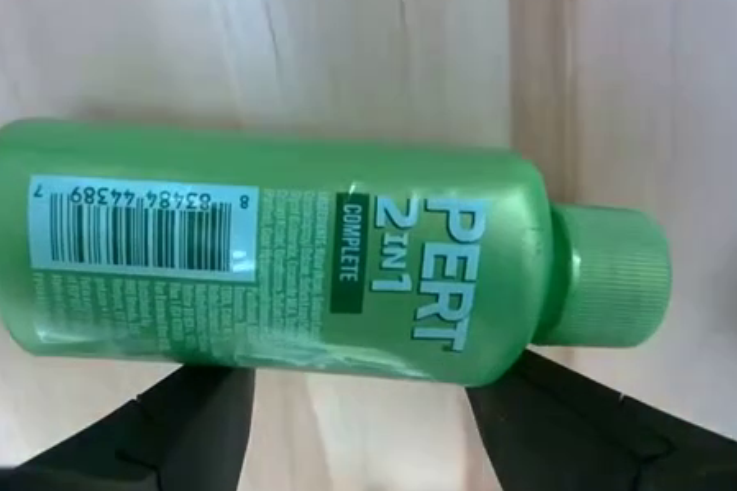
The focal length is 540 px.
The lateral move that lines the hand up with the green tube at pixel x=191, y=247 is 1in to the left.
Measured at the fingertips, my distance to the small dark label at pixel x=352, y=202 is 2in.
